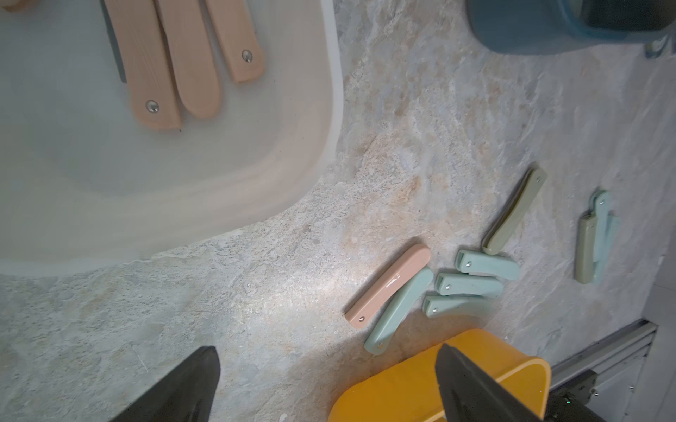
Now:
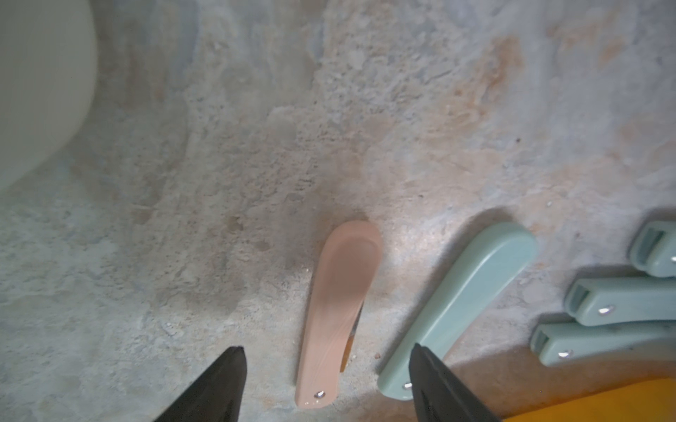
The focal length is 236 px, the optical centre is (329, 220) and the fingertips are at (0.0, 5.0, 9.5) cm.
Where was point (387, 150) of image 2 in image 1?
[376, 206]
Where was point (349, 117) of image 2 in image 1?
[365, 191]
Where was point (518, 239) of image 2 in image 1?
[424, 250]
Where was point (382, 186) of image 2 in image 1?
[372, 220]
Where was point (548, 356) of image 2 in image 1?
[429, 311]
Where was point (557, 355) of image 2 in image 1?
[432, 311]
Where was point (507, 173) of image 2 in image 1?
[415, 223]
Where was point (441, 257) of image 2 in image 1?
[390, 257]
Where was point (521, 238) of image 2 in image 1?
[425, 250]
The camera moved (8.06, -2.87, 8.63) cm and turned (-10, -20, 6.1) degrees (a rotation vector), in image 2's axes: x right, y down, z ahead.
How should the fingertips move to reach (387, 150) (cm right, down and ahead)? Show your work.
Match in image 1: (376, 206)
Lens distortion: small
With the camera's turn undone = (376, 206) rotated by (10, 20, -6.1) degrees = (471, 147)
Parallax in x = 471 - 387 = 84 px
Pixels from centre = 471 - 329 = 142 px
Depth = (focal length * move right - pixels from centre * move ahead) / parallax = (236 * 8.06 - 142 * 8.63) / 84 = (1902.16 - 1225.46) / 84 = 676.7 / 84 = 8.1 cm
Right of the camera ~ 2.0 cm
Down from the camera ~ -2.2 cm
From the fingertips = (right, down, depth) - fingertips = (2.0, -2.2, 8.1) - (0.0, 5.0, 9.5) = (2.0, -7.2, -1.4) cm
Would closing now pinch that exact spot? no
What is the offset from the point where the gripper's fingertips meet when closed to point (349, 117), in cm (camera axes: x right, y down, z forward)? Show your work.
Match in image 1: (365, 191)
Lens distortion: small
With the camera's turn undone = (365, 191) rotated by (10, 20, -6.1) degrees = (455, 132)
Parallax in x = 455 - 349 = 106 px
Pixels from centre = 455 - 329 = 126 px
Depth = (focal length * move right - pixels from centre * move ahead) / parallax = (236 * 8.06 - 126 * 8.63) / 106 = (1902.16 - 1087.38) / 106 = 814.78 / 106 = 7.7 cm
Right of the camera ~ 0.6 cm
Down from the camera ~ -3.1 cm
From the fingertips = (right, down, depth) - fingertips = (0.6, -3.1, 7.7) - (0.0, 5.0, 9.5) = (0.6, -8.1, -1.8) cm
Would closing now pinch that exact spot? no
